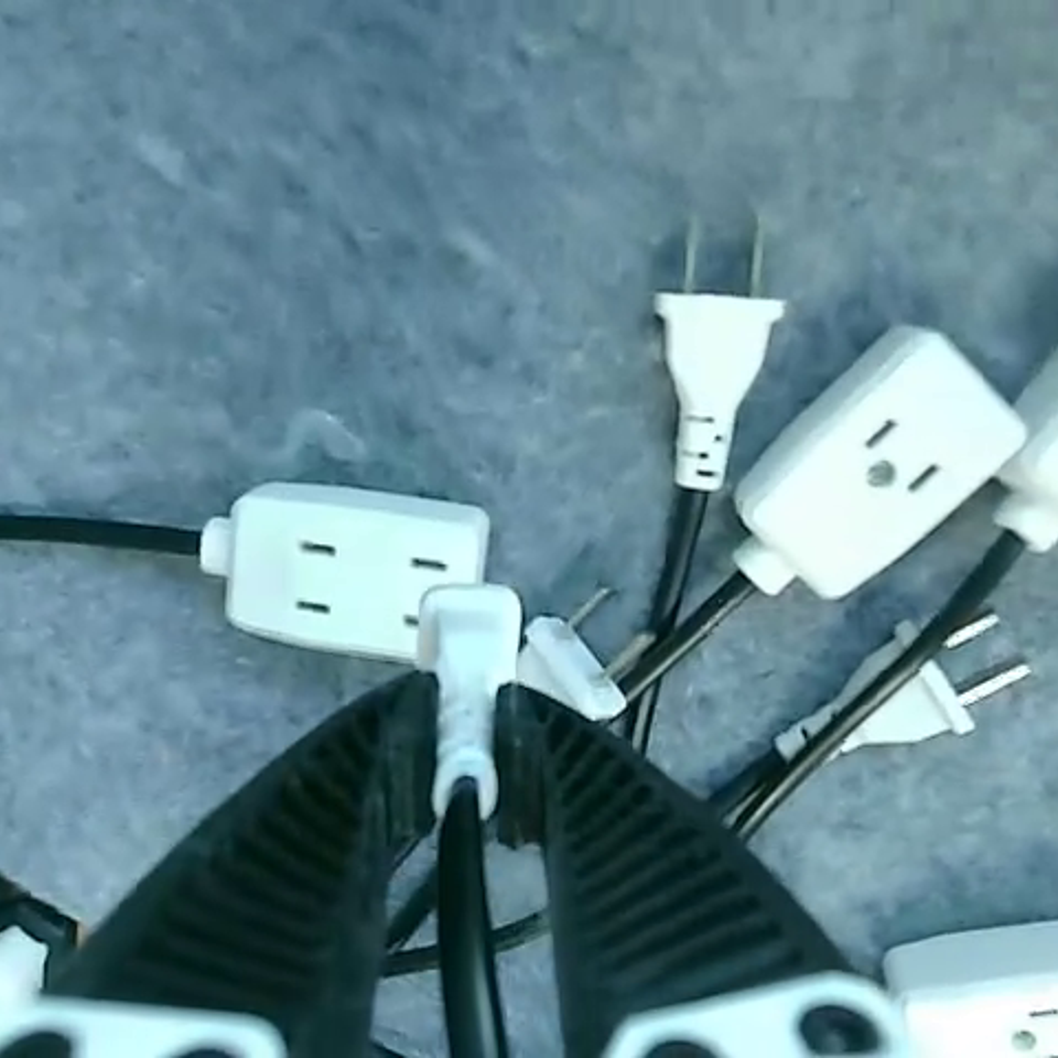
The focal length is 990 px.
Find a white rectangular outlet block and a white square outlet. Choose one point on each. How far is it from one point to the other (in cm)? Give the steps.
White rectangular outlet block: pixel (331, 563), depth ~ 19.1 cm
White square outlet: pixel (876, 470), depth ~ 18.9 cm
Gap across the image ~ 10.6 cm
Depth gap = 19.1 - 18.9 = 0.2 cm
Distance = sqrt(gap across the image**2 + depth gap**2) = sqrt(10.6**2 + 0.2**2) = 10.6 cm
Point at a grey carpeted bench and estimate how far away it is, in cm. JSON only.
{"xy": [106, 199], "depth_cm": 19.5}
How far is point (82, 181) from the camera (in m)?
0.194
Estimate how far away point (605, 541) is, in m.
0.209
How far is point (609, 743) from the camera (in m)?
0.117
